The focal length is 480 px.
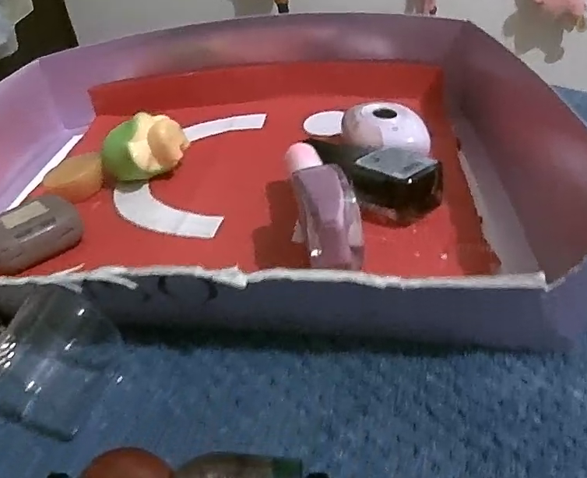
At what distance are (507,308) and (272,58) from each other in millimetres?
244

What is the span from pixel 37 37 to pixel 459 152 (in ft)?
4.432

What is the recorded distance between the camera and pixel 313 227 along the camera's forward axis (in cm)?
17.4

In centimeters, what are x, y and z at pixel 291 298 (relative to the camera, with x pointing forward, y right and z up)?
(14.0, -0.1, -1.7)

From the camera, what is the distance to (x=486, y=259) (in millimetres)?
191

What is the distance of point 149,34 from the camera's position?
1.024 ft

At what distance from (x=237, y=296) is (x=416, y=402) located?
65 millimetres

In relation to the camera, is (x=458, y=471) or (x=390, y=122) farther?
(x=390, y=122)

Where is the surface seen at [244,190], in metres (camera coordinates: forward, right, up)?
(0.247, -0.025, 0.025)

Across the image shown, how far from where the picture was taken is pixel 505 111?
232 mm

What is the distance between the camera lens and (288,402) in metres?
0.143

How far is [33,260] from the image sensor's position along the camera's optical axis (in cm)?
19.8

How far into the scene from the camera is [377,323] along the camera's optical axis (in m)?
0.149

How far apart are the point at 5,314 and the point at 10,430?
47 millimetres

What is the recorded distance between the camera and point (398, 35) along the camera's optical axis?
0.298m

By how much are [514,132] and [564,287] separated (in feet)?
0.392

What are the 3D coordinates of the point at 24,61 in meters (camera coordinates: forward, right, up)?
(1.139, -0.705, 0.549)

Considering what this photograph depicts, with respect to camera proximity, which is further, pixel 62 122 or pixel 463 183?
pixel 62 122

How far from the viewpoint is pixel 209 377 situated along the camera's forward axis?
0.152m

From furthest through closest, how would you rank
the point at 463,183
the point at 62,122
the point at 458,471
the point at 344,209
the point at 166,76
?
the point at 62,122, the point at 166,76, the point at 463,183, the point at 344,209, the point at 458,471

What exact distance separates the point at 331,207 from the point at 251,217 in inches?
2.53

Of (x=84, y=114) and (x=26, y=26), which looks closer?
(x=84, y=114)

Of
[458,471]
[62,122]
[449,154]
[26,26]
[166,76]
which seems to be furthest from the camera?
[26,26]
